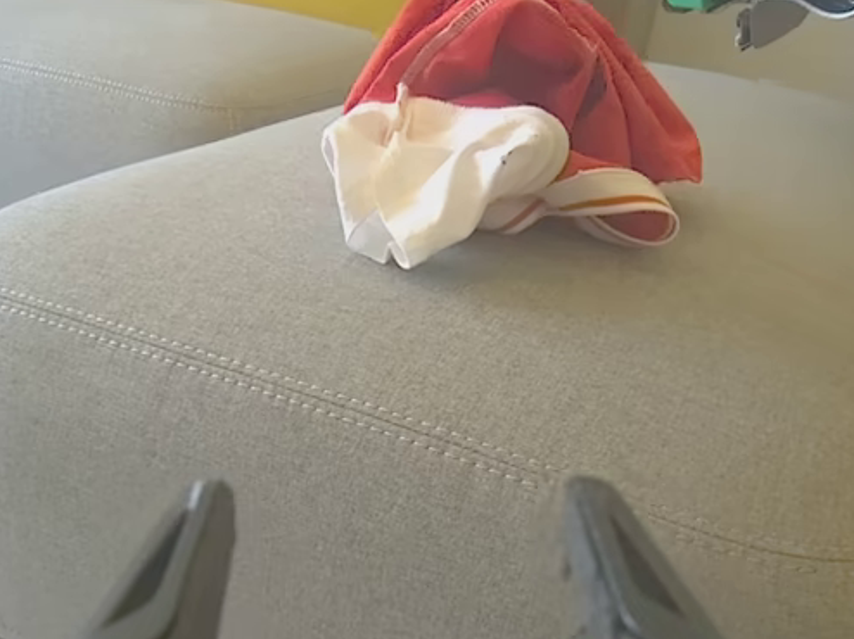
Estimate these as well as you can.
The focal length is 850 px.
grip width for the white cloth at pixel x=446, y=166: 11.3 centimetres
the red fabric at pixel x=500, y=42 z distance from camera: 44.2 centimetres
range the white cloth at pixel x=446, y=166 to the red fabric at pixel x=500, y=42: 8.7 centimetres
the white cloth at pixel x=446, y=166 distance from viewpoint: 40.8 centimetres
